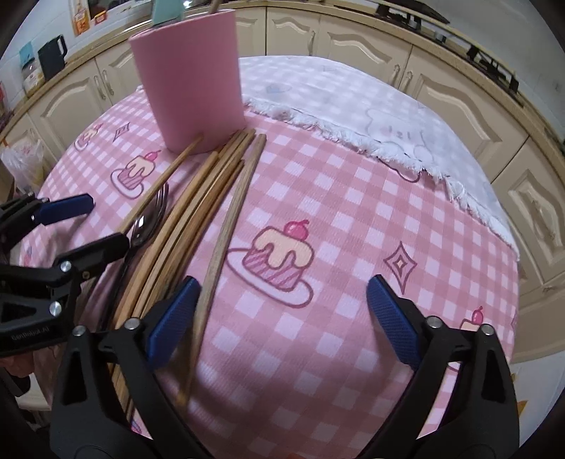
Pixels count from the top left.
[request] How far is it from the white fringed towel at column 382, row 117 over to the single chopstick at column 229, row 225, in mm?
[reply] 193 millimetres
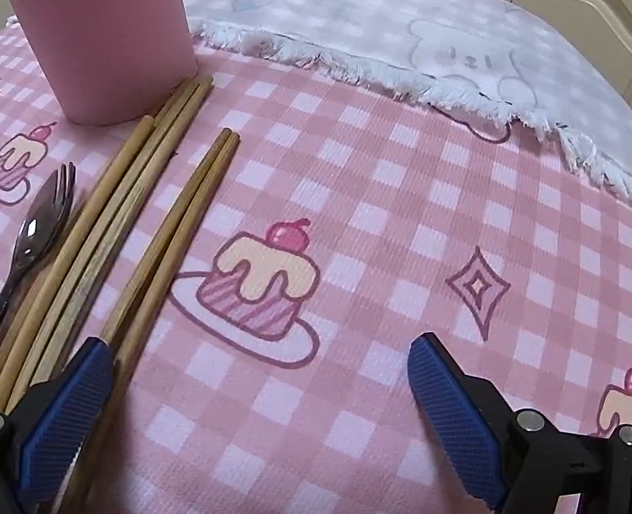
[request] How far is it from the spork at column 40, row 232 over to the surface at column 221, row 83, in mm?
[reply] 114 millimetres
